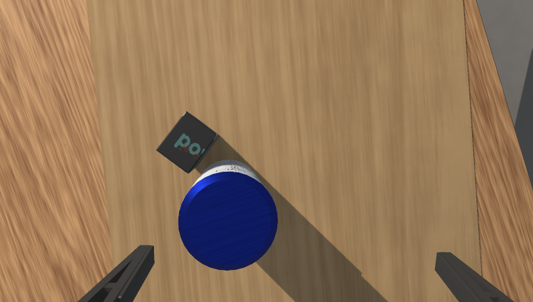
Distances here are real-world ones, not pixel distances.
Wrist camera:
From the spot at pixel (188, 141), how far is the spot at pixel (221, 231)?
71 millimetres

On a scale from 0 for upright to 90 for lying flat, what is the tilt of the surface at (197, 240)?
90 deg

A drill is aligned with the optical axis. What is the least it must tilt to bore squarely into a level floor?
6 deg

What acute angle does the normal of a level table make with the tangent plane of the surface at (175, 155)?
90 deg

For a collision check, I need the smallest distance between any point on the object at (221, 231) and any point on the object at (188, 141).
7 millimetres

